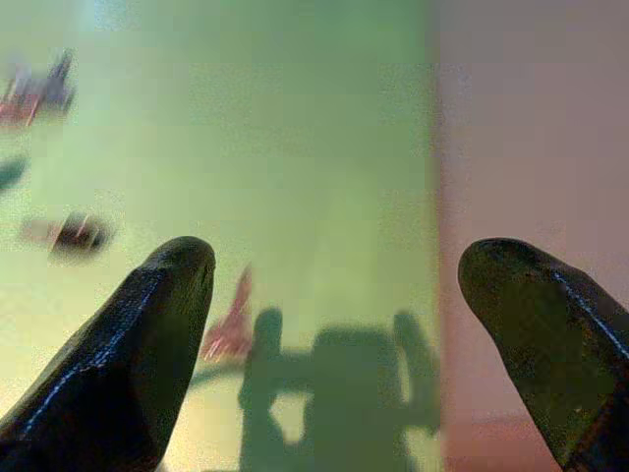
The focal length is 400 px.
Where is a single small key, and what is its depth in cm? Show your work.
Pixel: (231, 329)
Endpoints: (223, 359), (249, 265)
Span in pixels = sqrt((249 - 223)^2 + (359 - 265)^2) = 98 px
True span ≈ 5.6 cm
Depth = focal length * true span / span in pixels = 400 * 5.6 / 98 = 22.9 cm
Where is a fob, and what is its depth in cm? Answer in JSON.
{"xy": [74, 233], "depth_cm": 22.3}
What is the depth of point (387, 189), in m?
0.302
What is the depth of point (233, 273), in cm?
23.6
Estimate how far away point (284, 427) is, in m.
0.203
